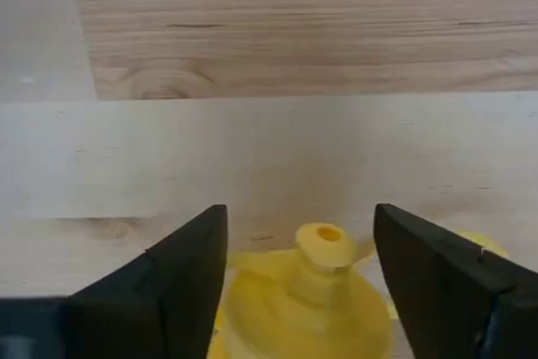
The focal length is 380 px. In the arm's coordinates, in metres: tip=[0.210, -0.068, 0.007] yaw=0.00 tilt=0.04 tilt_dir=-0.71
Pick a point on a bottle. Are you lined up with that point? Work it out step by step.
Bottle: at (311, 289)
Spot straight below the gripper: (298, 186)
Error right in the image ≈ -0.001 m
Error up in the image ≈ -0.006 m
Image right, in the arm's axes = (cos(yaw), sin(yaw)) = (cos(0.00), sin(0.00)) = (1.000, 0.000)
Image up, in the arm's axes = (-sin(yaw), cos(yaw)) = (0.000, 1.000)
Move = error right · image right + error up · image up = -0.001 · (1.000, 0.000) + (-0.006) · (0.000, 1.000) = (-0.001, -0.006) m
Target = tip + move = (0.210, -0.068) + (-0.001, -0.006) = (0.209, -0.074) m
Distance to move = √((-0.001)² + (-0.006)²) = 0.006 m
Lined up (within 0.02 m)? 0.006 < 0.02, so yes
